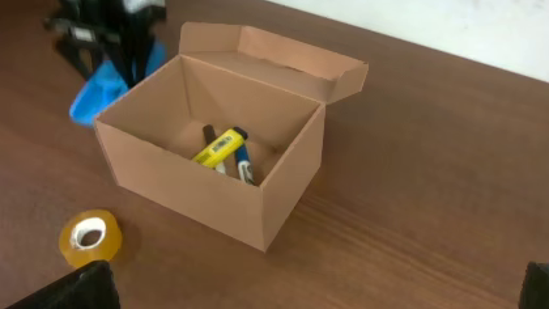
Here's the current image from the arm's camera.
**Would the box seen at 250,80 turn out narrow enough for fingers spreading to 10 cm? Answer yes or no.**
No

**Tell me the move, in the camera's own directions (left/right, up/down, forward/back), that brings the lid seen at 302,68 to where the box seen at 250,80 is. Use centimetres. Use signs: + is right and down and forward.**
[-5.3, +2.9, -11.4]

